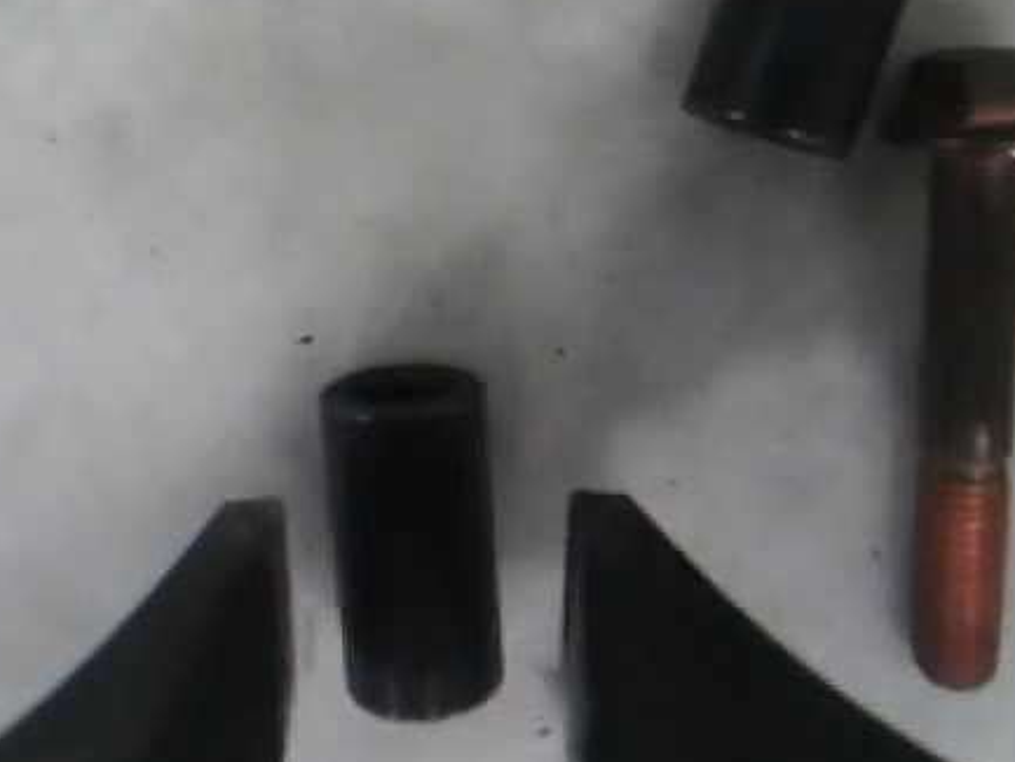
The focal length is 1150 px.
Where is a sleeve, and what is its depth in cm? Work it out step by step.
Location: (413, 545)
Opposite edges: (400, 364), (425, 722)
Apparent size = √((425 − 400)² + (722 − 364)²) = 359 px
Physical size ≈ 3.9 cm
Distance from the camera = focal length × physical size ÷ apparent size = 1150 × 3.9 ÷ 359 = 12.5 cm
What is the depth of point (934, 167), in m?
0.129
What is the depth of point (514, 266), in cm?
13.4
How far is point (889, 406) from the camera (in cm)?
14.2
